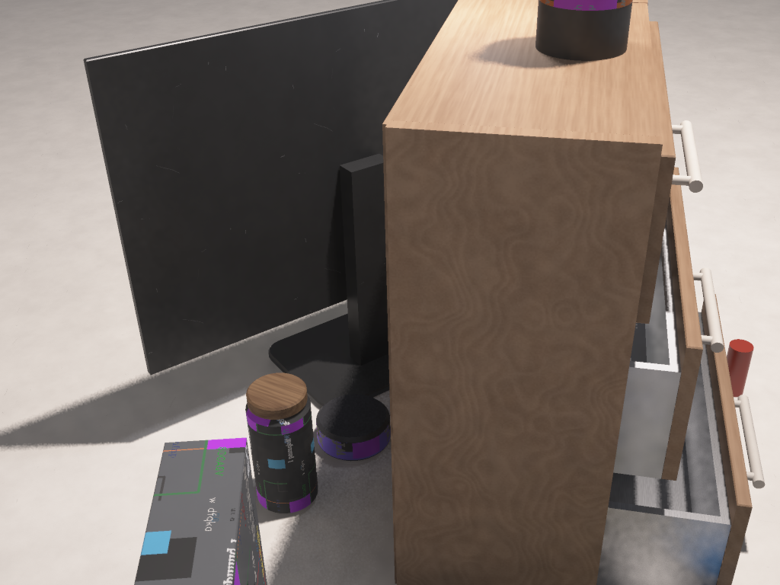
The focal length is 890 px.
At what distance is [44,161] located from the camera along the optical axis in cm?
175.0

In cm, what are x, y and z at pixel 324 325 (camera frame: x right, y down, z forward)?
(-9.0, 4.6, 121.9)

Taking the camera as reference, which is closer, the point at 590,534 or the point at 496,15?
the point at 590,534

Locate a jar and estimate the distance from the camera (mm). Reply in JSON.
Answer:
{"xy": [282, 442], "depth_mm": 877}

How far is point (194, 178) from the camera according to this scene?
91.4 cm

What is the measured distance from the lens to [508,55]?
2.411ft

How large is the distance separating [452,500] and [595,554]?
13.3 centimetres

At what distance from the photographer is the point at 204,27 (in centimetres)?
255.8

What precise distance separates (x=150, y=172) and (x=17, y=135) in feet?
3.784

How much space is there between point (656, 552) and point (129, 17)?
7.884 feet

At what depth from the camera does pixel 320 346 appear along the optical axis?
3.863ft

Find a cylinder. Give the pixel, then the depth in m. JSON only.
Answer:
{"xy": [739, 364], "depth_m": 1.058}

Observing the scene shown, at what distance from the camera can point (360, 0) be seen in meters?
2.792

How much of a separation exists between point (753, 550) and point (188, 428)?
0.634 m

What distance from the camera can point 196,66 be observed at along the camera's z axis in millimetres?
863

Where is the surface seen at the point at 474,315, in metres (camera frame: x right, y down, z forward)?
(0.063, 0.017, 0.666)

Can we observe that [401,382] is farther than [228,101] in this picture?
No

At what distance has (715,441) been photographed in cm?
83.5

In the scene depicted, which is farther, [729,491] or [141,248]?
[141,248]
